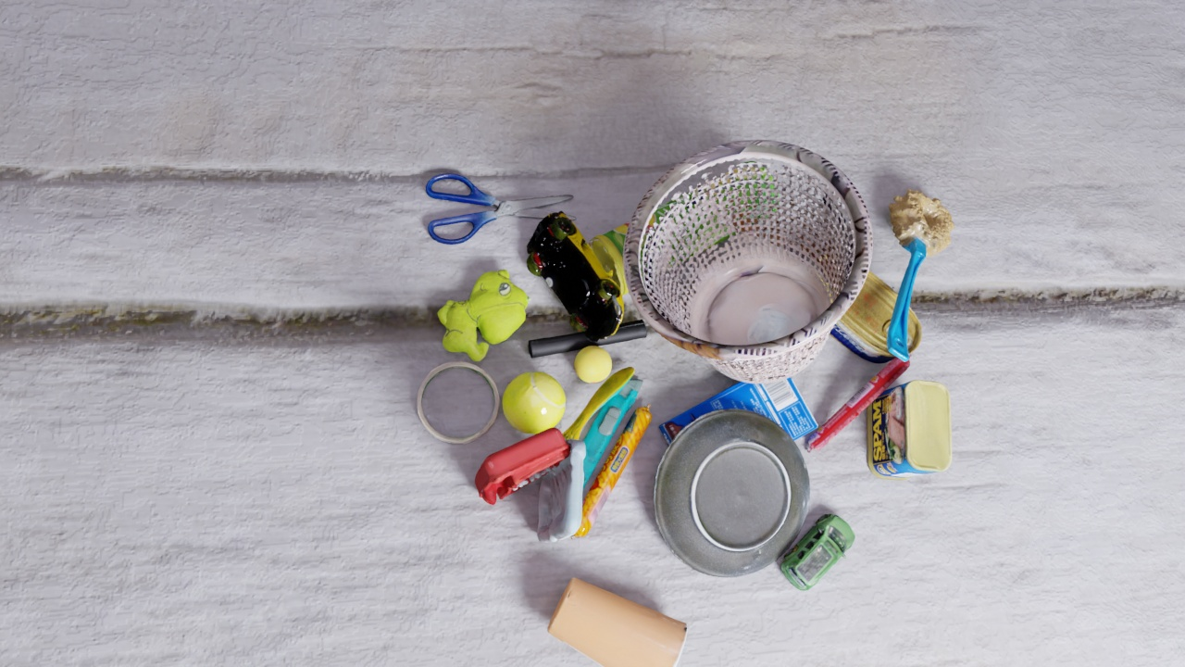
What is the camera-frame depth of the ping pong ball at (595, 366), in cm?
91.1
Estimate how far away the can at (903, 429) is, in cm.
92.5
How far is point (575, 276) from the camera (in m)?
0.892
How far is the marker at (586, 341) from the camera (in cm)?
92.7
